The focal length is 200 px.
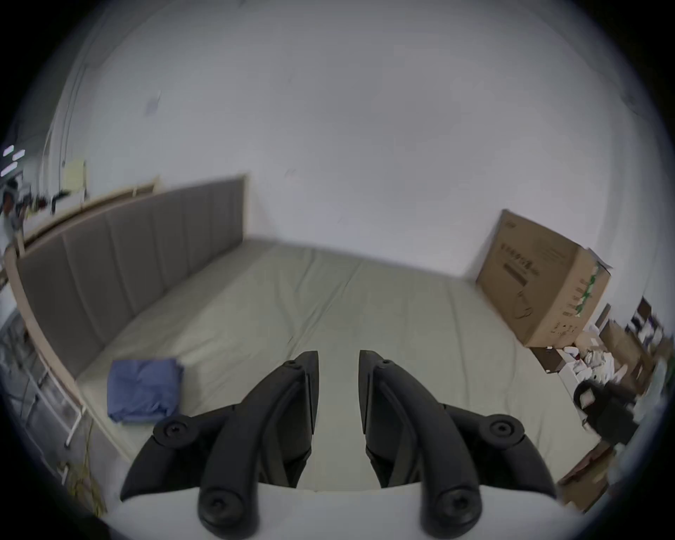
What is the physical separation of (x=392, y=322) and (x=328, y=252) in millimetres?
568

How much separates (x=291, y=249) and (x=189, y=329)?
734 mm

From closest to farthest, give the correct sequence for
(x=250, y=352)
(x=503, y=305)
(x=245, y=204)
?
(x=250, y=352) → (x=503, y=305) → (x=245, y=204)

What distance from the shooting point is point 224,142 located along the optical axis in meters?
0.922

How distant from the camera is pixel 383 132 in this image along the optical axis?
0.865 meters

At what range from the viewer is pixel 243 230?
1134mm

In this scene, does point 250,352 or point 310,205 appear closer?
point 250,352

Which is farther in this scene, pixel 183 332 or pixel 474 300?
pixel 474 300

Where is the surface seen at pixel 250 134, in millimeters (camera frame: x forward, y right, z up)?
(907, -504, 783)

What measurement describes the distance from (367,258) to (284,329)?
26.38 inches

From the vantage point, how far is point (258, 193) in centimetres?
104.0

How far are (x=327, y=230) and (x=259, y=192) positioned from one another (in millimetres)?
452

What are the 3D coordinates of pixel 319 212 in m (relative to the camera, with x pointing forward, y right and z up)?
(1.062, -0.102, 0.318)

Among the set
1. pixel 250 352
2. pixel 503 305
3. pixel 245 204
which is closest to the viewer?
pixel 250 352

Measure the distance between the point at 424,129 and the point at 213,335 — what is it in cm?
132.4

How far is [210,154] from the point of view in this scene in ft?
3.129

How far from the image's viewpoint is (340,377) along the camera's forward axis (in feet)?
1.604

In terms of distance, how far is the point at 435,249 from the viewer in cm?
108.7

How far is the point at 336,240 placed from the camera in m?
1.115

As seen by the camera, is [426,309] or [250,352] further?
[426,309]

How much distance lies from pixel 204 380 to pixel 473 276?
146.3 centimetres

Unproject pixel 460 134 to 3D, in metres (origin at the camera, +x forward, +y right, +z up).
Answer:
(0.807, 0.684, 0.762)

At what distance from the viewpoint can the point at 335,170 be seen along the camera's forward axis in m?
0.968
